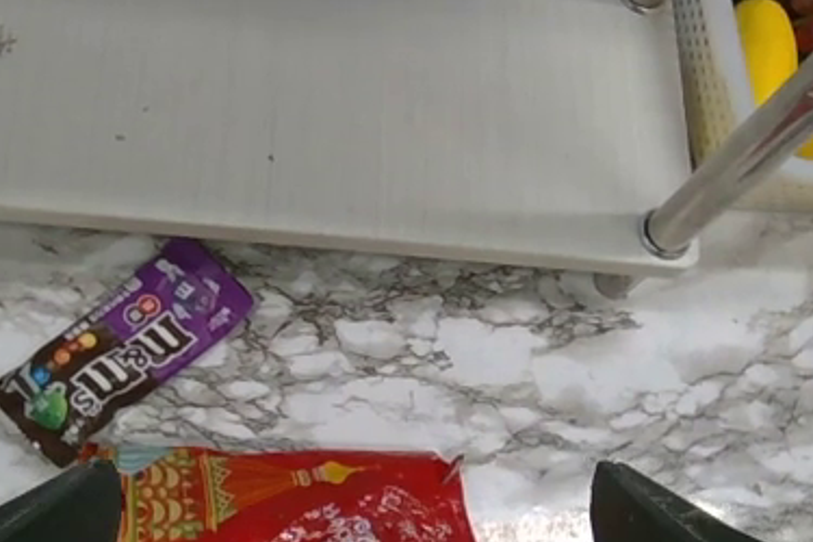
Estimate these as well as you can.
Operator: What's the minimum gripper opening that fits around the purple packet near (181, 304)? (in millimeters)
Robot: 52 mm, roughly.
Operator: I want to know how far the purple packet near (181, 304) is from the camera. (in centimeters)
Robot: Maybe 45.6 cm.
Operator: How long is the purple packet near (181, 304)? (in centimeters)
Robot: 13.3 cm end to end.
